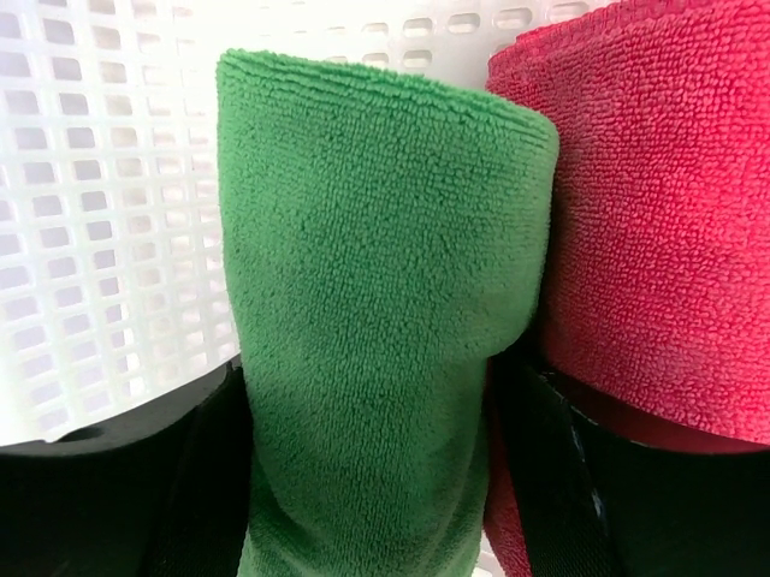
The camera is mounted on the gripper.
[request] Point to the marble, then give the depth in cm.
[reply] I don't see any marble in this image.
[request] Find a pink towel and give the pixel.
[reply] <662, 216>
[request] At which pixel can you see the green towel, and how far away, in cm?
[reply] <373, 301>, 8.3 centimeters
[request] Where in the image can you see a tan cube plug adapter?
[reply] The camera can't see the tan cube plug adapter from here.
